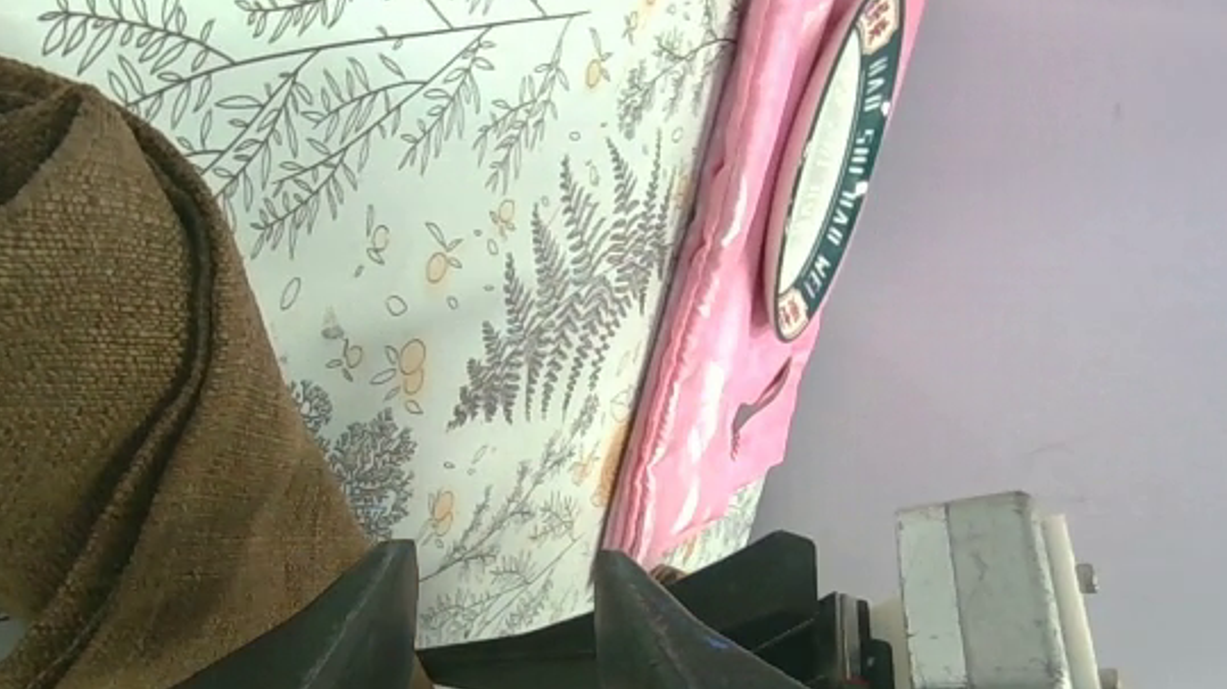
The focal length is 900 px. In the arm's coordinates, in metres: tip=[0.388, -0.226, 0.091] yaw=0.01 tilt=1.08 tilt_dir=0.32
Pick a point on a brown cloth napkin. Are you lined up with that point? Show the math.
Brown cloth napkin: at (44, 401)
Spot straight below the gripper: (307, 488)
Gap right in the picture ≈ -0.046 m
Gap up in the picture ≈ 0.044 m
Picture right, in the arm's axes = (cos(yaw), sin(yaw)) = (cos(0.01), sin(0.01)) = (1.000, 0.010)
Picture up, in the arm's axes = (-sin(yaw), cos(yaw)) = (-0.010, 1.000)
Move = gap right × picture right + gap up × picture up = -0.046 × (1.000, 0.010) + 0.044 × (-0.010, 1.000) = (-0.046, 0.044) m
Target = tip + move = (0.388, -0.226) + (-0.046, 0.044) = (0.342, -0.182) m
Length of the move = √((-0.046)² + 0.044²) = 0.064 m
Lined up (within 0.02 m)? 0.064 ≥ 0.02, so no
